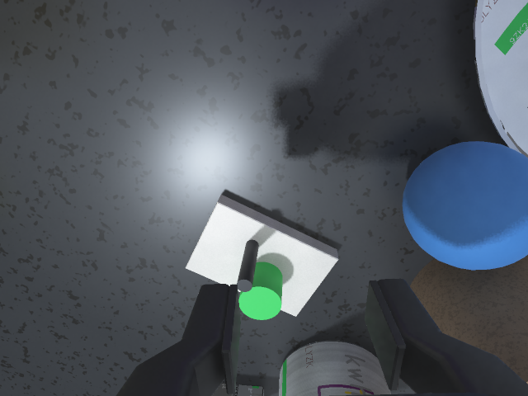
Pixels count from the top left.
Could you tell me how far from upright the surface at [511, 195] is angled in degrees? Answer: Around 54°.
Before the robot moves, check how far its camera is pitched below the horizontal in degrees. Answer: Around 64°.
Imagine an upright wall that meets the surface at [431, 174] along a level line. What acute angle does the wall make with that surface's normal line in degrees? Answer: Around 78°.
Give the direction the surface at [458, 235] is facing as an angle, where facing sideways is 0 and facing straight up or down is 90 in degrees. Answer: Around 54°.
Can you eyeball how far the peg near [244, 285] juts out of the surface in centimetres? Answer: Around 3.5 cm.
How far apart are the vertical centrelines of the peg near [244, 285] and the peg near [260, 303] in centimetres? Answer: Around 2.3 cm.
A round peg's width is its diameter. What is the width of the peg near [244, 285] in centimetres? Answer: Around 0.7 cm.
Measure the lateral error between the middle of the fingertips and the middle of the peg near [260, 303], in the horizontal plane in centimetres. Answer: Around 5.4 cm.
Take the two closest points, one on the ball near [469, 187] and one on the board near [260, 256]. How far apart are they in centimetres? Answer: Around 4.3 cm.
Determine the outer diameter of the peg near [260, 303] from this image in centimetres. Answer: Around 2.3 cm.
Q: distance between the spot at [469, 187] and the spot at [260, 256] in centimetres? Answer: Around 11.0 cm.
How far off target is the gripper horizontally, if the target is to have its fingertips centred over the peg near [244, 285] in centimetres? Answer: Around 3.7 cm.
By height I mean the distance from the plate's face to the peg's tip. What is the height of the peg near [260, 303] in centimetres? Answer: Around 2.2 cm.
